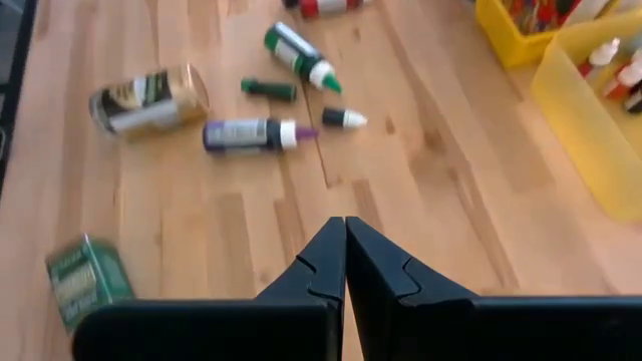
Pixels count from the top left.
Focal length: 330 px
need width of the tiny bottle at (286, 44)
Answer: 3.3 centimetres wide.
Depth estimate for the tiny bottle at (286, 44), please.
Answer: Maybe 37.2 centimetres.
